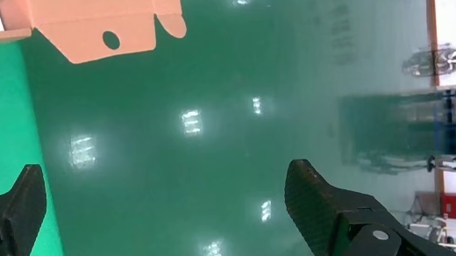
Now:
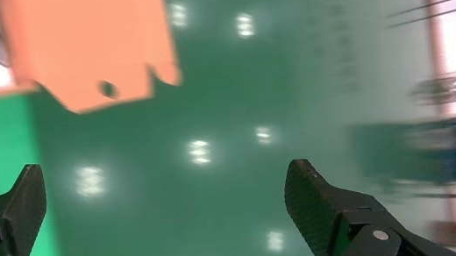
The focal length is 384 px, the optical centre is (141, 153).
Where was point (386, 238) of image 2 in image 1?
on the gripper
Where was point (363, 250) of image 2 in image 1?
on the gripper
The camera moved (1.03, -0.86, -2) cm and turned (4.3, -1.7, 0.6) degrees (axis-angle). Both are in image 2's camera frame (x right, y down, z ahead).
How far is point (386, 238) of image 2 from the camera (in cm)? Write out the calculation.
In image 1: it moves with the camera, so can't triangulate
Depth by eye: about 9.7 cm
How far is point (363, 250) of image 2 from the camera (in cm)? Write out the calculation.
In image 1: it moves with the camera, so can't triangulate
Depth by eye: about 9.3 cm
